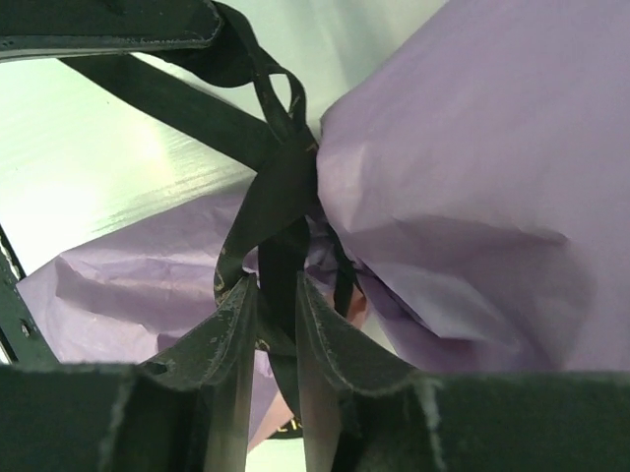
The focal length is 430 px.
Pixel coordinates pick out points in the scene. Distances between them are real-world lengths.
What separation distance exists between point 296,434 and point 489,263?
0.196 metres

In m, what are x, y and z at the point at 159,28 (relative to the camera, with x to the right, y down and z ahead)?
(-0.051, -0.068, 0.134)

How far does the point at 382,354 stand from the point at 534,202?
5.2cm

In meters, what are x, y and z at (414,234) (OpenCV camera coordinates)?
(0.030, 0.000, 0.133)

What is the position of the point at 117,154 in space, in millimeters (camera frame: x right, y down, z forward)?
(-115, -47, 238)

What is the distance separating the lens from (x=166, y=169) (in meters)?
0.236

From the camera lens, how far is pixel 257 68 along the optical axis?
15.4 centimetres

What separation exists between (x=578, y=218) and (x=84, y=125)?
24.5 centimetres

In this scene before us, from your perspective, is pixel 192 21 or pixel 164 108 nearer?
pixel 192 21

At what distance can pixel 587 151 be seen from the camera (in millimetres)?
99

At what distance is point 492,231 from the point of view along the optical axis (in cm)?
11.2

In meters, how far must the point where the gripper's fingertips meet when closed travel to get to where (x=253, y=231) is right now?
0.021

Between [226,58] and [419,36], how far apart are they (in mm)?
69

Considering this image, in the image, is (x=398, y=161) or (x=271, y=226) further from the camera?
(x=271, y=226)

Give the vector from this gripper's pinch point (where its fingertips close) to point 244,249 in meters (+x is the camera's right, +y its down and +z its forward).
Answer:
(-0.011, -0.012, 0.002)

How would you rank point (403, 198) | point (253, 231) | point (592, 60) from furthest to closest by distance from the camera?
point (253, 231), point (403, 198), point (592, 60)

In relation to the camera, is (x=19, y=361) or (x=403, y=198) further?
(x=19, y=361)

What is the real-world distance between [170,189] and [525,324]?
0.192 meters

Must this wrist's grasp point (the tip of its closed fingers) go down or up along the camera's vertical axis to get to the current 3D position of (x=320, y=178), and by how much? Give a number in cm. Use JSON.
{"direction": "up", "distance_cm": 3.7}

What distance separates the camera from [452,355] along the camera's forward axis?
0.154 metres

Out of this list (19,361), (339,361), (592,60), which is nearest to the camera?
(339,361)

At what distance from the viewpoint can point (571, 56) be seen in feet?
0.355

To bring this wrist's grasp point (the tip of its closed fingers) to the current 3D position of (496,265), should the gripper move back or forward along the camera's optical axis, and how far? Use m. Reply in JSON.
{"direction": "back", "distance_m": 0.031}

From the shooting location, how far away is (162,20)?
0.135m

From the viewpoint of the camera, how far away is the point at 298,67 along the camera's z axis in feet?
0.682

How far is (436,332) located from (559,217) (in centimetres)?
6.5

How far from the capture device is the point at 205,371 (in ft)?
0.230
